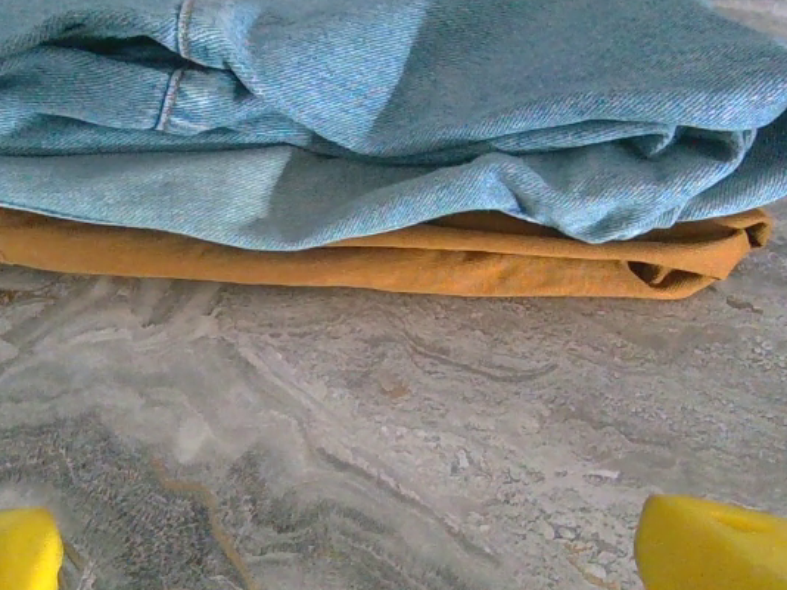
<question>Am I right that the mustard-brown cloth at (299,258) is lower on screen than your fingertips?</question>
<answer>no</answer>
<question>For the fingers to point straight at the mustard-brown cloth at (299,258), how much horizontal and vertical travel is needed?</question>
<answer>left: 15 mm and up: 4 mm</answer>
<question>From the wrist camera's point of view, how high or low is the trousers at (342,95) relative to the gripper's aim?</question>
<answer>up: 57 mm</answer>
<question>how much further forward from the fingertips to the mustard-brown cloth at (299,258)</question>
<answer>121 mm</answer>
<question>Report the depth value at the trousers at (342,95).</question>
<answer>180 mm</answer>
